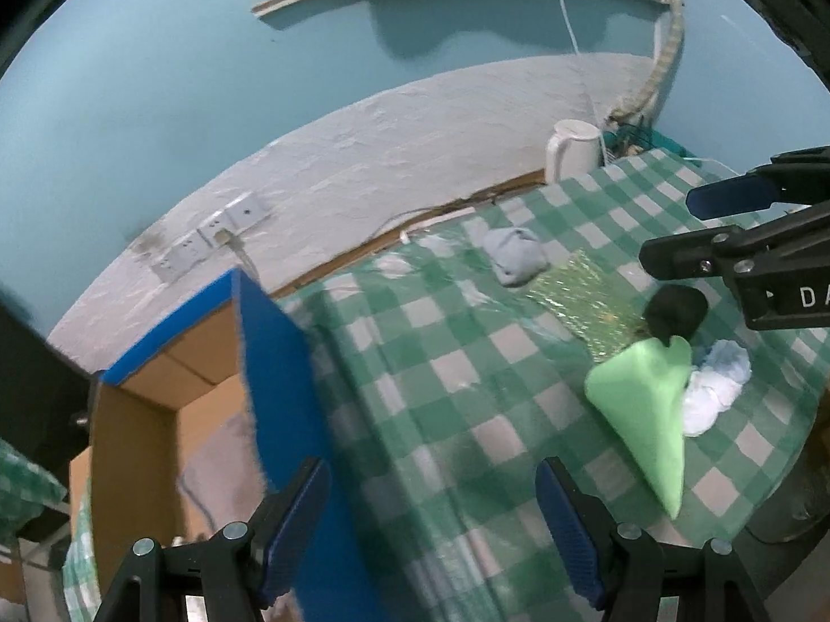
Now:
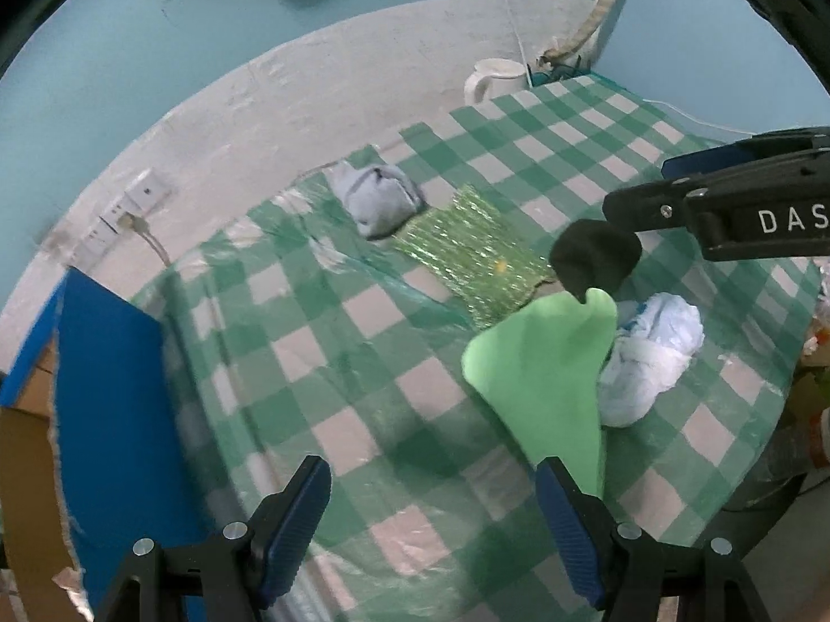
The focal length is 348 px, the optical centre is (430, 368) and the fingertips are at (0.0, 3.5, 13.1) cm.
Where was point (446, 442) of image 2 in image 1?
[573, 444]
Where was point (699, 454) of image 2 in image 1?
[747, 458]
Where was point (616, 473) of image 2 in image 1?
[690, 470]
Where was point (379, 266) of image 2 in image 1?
[516, 309]
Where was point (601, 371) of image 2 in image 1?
[681, 395]
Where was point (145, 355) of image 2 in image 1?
[297, 359]
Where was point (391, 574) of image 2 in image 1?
[529, 546]
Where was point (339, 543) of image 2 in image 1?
[490, 519]
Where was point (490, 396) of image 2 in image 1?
[606, 413]
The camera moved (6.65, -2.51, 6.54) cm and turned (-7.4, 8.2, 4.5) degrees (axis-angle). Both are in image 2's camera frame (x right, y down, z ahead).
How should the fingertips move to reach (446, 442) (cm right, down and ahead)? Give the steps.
Same point in image 1: (573, 444)
Lens distortion: too large to triangulate
Depth ≈ 19.8 cm
Right of the camera = (x - centre x) * depth / focal length = (446 - 430) * 19.8 / 348 = 0.9 cm
Down from the camera = (y - centre y) * depth / focal length = (442 - 368) * 19.8 / 348 = 4.2 cm
From the fingertips = (right, down, depth) - fingertips = (0.9, 4.2, 19.8) - (0.0, 3.5, 13.1) = (0.9, 0.7, 6.7) cm
Would the fingertips close on that exact spot? no
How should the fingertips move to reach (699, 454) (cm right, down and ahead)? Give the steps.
Same point in image 1: (747, 458)
Lens distortion: too large to triangulate
Depth ≈ 16.0 cm
Right of the camera ≈ 16.3 cm
Down from the camera ≈ 5.2 cm
From the fingertips = (right, down, depth) - fingertips = (16.3, 5.2, 16.0) - (0.0, 3.5, 13.1) = (16.3, 1.7, 2.9) cm
Would the fingertips close on that exact spot? no
